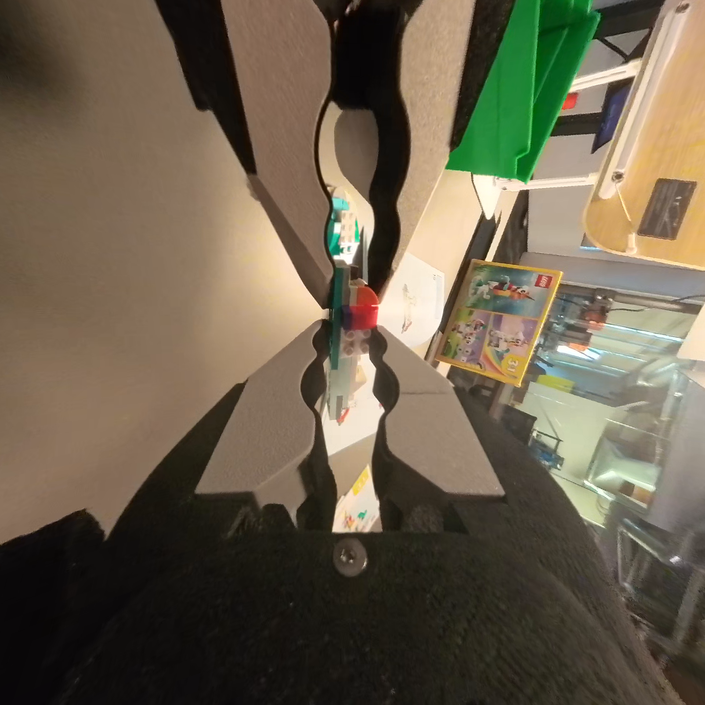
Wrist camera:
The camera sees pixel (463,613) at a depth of 4.4 centimeters.
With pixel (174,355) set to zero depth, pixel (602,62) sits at 197.0 centimeters.
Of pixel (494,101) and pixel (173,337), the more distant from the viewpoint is pixel (494,101).
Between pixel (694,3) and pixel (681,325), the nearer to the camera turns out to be pixel (694,3).
